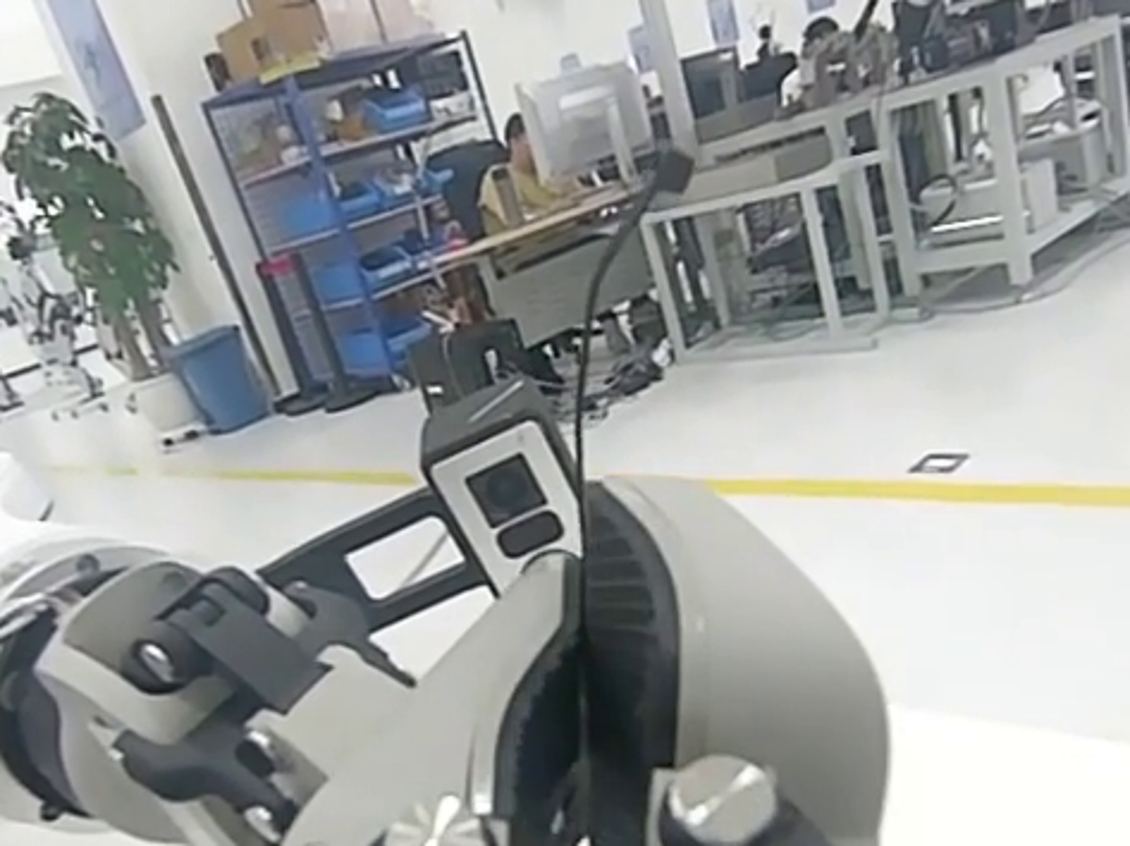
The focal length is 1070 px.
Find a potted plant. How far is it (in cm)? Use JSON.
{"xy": [65, 168], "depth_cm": 507.2}
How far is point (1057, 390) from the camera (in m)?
2.904
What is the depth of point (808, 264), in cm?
421.1
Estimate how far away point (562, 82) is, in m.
4.083
